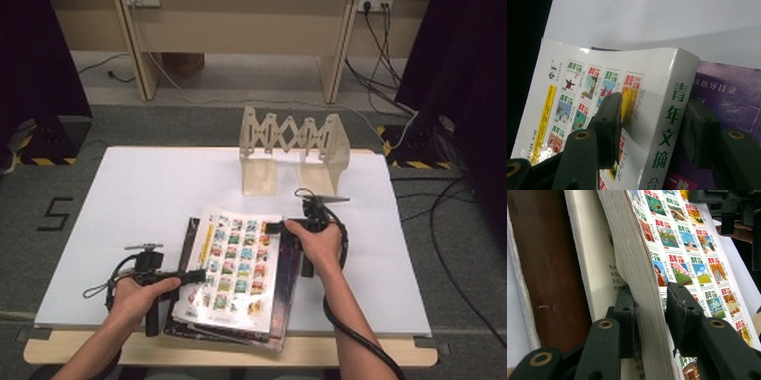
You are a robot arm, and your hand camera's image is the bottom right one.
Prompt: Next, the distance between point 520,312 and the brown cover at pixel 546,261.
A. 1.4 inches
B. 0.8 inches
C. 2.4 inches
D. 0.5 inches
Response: A

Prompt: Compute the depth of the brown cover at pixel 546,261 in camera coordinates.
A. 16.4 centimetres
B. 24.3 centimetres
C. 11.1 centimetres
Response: C

